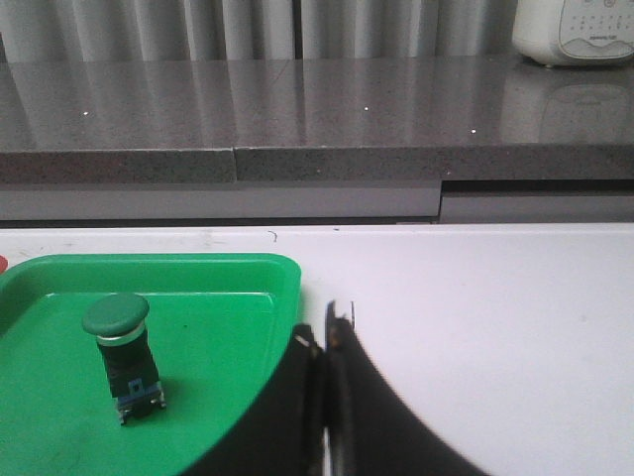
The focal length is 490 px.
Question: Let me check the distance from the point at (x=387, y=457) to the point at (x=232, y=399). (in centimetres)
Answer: roughly 28.7 centimetres

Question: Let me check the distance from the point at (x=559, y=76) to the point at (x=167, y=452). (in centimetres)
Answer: roughly 79.3 centimetres

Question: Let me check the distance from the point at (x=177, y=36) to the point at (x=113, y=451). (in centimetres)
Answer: roughly 91.0 centimetres

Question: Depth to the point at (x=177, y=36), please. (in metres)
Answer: roughly 1.017 metres

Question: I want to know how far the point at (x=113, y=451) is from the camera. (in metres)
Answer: roughly 0.295 metres

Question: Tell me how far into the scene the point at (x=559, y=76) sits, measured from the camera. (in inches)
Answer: roughly 31.4 inches

